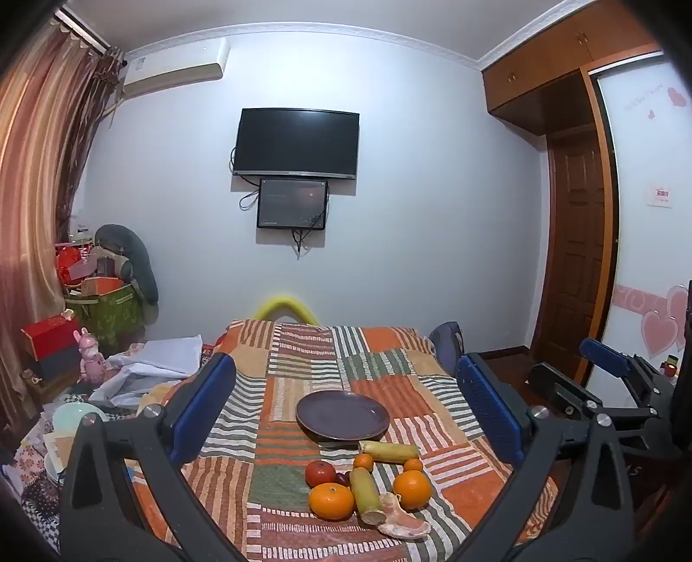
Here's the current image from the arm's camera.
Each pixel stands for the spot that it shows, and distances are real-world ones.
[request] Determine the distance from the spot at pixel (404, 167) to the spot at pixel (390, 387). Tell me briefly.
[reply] Straight line: 4.6 feet.
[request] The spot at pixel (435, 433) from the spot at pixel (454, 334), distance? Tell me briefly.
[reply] It comes to 4.2 feet.
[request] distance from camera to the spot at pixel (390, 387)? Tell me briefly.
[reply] I'd estimate 2.1 feet.
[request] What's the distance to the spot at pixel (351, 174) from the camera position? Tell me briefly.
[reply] 4.8 feet or so.
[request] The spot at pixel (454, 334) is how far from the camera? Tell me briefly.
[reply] Somewhere near 5.3 feet.
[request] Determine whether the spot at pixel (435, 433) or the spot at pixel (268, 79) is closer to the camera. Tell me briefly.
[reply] The spot at pixel (435, 433) is nearer the lens.
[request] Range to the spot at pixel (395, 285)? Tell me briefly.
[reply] 5.6 feet or so.
